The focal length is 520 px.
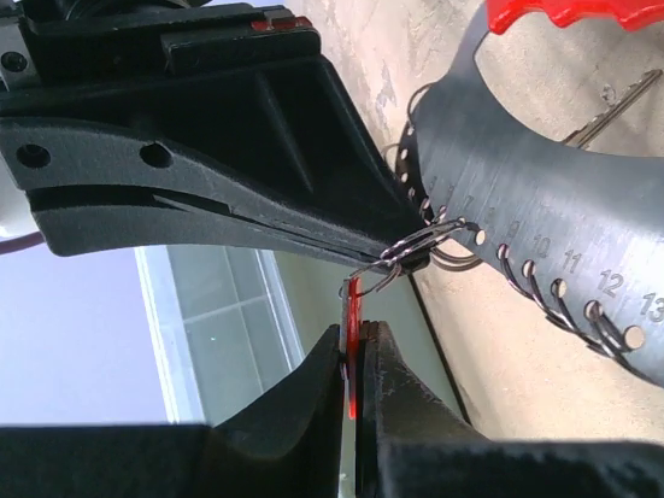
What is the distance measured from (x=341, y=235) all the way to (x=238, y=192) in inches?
1.25

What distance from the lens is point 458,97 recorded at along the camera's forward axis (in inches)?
5.73

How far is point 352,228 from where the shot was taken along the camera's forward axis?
142mm

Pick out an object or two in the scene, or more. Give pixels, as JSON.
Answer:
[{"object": "keyring", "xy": [427, 240]}]

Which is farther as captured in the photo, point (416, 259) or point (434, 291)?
point (434, 291)

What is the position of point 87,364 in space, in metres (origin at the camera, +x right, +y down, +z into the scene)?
(-0.326, 0.155, 0.732)

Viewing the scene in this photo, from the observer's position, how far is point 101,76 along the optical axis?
16.6 centimetres

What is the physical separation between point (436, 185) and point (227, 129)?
0.065 meters

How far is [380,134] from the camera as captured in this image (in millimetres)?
427

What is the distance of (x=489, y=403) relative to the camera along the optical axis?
13.59 inches

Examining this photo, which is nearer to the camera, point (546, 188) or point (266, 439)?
point (266, 439)

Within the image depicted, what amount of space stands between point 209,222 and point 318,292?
0.251 m

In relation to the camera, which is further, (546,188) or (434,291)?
(434,291)

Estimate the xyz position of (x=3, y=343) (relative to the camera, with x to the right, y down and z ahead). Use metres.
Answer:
(-0.418, 0.120, 0.707)

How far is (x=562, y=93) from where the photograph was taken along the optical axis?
187 mm

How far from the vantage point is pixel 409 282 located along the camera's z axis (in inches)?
17.16

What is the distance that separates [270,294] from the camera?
41.8 cm

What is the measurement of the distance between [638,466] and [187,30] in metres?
0.172
